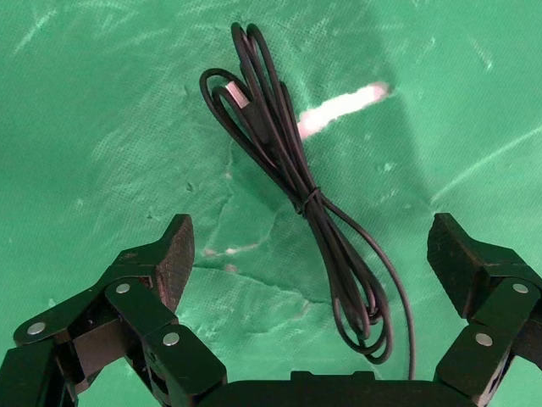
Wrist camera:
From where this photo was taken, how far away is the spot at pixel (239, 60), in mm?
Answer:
147
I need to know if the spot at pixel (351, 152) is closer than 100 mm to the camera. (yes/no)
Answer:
no
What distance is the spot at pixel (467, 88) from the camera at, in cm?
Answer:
15.6
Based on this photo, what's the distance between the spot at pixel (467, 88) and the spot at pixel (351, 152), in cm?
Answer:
5.9
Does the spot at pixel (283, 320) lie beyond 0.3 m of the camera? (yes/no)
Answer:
no
